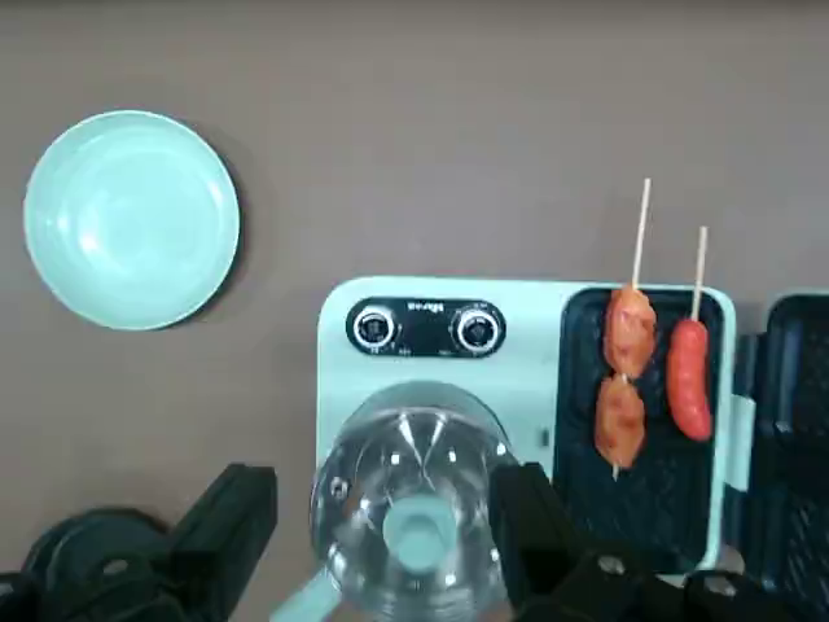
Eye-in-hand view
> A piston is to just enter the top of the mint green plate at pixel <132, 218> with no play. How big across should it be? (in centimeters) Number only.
19
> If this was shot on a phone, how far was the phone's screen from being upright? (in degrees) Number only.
87
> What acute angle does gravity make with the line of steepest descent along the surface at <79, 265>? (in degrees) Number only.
74
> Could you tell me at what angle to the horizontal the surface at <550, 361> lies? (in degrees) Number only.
3
